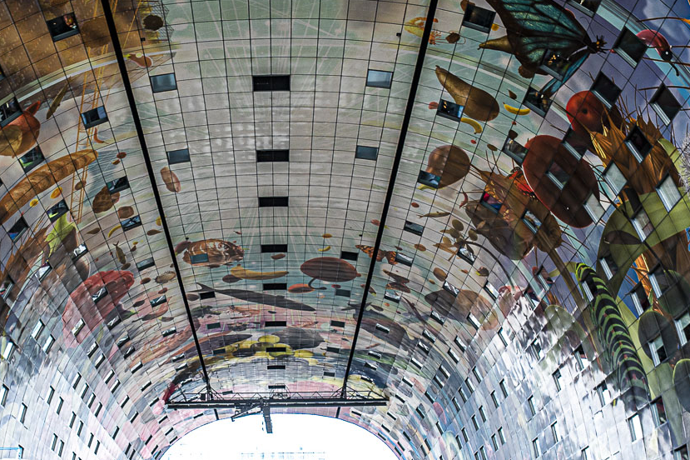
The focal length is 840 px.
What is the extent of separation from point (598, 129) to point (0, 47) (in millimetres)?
12018

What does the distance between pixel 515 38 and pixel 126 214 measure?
1172 cm

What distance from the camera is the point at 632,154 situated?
1800cm

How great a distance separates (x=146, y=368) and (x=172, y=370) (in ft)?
7.82

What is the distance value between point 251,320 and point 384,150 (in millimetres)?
14564

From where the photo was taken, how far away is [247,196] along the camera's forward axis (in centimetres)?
2448

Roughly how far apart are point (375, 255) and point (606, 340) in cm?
820

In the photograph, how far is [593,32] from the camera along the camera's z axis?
646 inches

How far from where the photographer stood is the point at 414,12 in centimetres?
1750

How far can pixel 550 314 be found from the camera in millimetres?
24474

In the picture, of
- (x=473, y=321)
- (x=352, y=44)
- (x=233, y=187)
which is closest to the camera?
(x=352, y=44)

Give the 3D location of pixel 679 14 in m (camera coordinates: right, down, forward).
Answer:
(5.41, -3.45, 14.95)

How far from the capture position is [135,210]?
2363cm

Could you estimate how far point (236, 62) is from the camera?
61.7ft

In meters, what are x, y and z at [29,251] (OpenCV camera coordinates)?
(-8.31, 0.54, 21.55)

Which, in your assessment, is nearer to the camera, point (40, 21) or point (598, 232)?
point (40, 21)

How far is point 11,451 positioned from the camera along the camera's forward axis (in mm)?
24689

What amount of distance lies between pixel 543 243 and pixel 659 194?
460 cm

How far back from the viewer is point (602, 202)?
64.3 ft

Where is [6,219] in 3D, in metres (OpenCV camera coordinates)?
(-8.23, -0.27, 19.90)

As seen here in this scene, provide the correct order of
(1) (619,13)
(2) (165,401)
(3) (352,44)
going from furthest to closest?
(2) (165,401) > (3) (352,44) > (1) (619,13)

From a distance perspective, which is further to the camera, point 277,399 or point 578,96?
point 277,399
